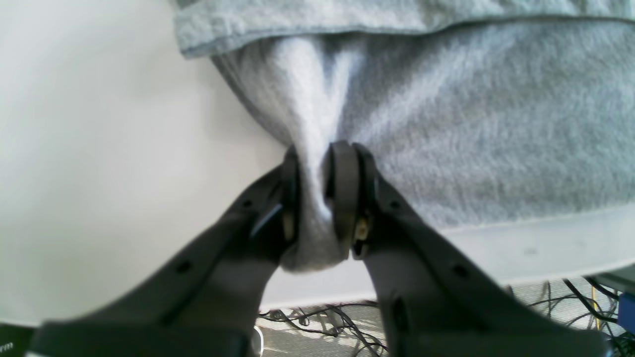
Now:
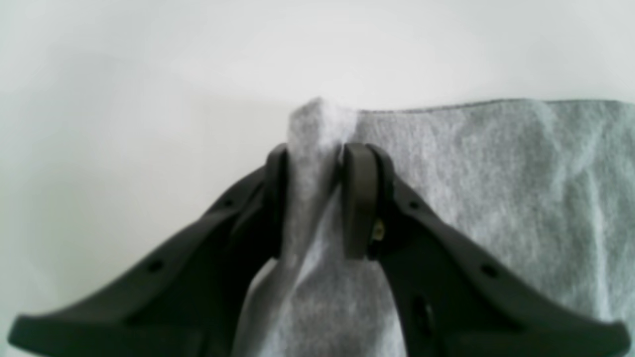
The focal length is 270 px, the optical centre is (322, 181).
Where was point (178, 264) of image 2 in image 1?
on the gripper
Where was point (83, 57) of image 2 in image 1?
out of view
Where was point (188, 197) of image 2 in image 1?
out of view
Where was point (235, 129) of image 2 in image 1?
out of view
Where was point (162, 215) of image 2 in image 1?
out of view
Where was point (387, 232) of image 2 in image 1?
on the gripper
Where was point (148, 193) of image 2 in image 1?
out of view
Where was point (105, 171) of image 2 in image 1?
out of view
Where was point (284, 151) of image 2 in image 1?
on the gripper
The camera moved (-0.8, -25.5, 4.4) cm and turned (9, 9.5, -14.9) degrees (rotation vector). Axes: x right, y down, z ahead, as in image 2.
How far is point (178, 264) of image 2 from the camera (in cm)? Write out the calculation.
In image 1: it moves with the camera, so can't triangulate
Estimated depth ≈ 6.2 cm
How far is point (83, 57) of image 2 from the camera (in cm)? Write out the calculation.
In image 1: out of view, so can't triangulate
Estimated depth ≈ 15.9 cm
